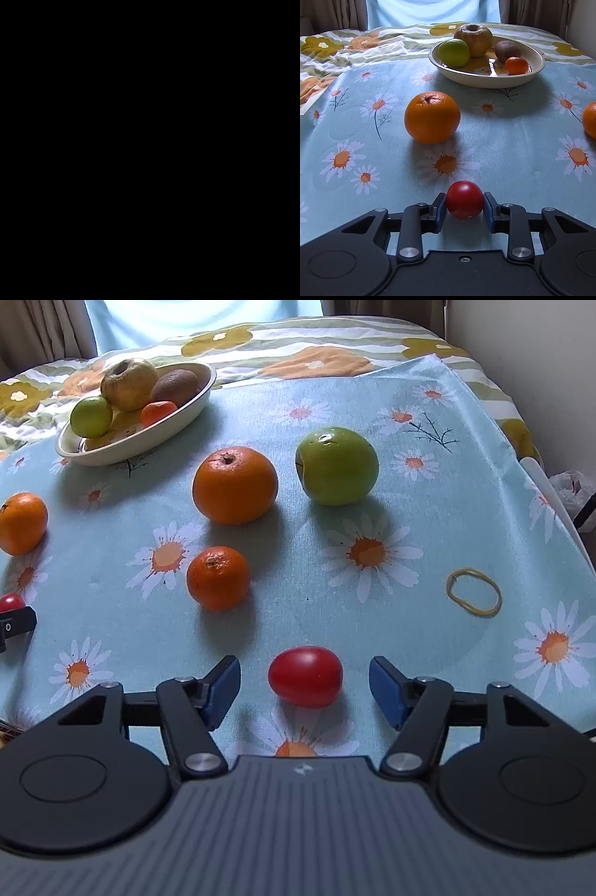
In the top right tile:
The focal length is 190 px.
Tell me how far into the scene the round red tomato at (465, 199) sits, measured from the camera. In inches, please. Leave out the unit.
5.3

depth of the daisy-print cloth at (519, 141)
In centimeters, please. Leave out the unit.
20.5

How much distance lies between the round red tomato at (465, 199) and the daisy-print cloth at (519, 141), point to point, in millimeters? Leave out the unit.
108

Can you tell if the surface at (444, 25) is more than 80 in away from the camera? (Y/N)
N

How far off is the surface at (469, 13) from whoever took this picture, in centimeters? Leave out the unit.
128.5

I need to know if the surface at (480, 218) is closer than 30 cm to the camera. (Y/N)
Y

